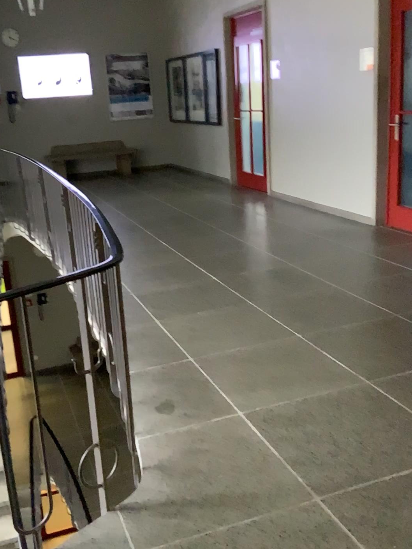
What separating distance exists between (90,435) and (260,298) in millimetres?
2290

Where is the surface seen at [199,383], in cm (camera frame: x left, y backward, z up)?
(4, -322, -56)

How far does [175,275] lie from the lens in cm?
499

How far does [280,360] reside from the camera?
342 centimetres

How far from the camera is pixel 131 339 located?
12.5 feet

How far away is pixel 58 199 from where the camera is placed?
4723 millimetres

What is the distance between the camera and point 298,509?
223cm

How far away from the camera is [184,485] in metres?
2.40

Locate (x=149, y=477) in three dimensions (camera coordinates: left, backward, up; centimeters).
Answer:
(22, -246, -80)

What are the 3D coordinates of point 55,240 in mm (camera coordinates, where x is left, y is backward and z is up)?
(1085, -4437, 245)

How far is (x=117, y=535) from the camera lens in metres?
2.14

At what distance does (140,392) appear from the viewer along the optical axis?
3168mm

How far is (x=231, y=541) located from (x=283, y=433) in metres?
0.70

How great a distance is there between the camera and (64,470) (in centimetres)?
214
